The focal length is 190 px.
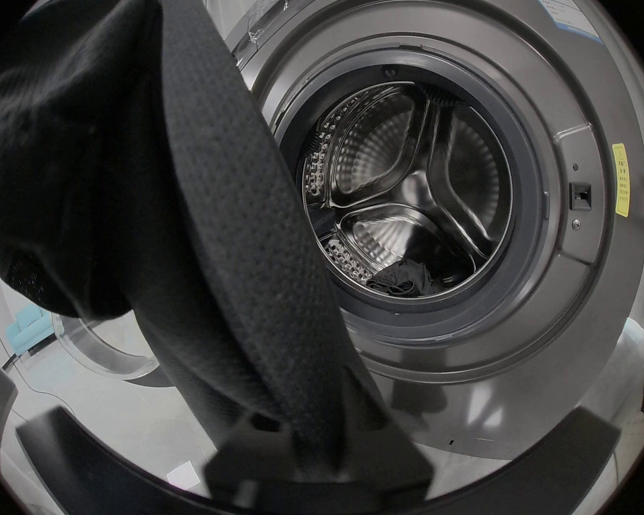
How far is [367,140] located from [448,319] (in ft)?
1.44

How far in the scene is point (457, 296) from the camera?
20.9 cm

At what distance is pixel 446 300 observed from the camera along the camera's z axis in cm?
22.0

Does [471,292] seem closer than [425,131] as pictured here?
Yes

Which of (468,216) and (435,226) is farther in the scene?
(435,226)

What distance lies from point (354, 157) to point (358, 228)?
0.20 metres

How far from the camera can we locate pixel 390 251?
0.51 meters

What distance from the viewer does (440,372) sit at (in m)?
0.19

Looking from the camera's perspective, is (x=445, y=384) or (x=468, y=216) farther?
(x=468, y=216)

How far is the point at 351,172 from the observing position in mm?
480

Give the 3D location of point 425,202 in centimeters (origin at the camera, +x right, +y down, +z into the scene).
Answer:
(23.4, -12.3, 38.9)

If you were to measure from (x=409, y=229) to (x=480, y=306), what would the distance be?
336mm

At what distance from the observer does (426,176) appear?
1.194ft

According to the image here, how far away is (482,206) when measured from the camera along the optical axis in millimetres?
324

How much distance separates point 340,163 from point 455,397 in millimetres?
532

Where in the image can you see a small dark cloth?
(401, 278)

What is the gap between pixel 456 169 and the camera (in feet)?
1.08

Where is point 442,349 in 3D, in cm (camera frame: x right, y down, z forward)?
(14.0, 10.5, 18.2)
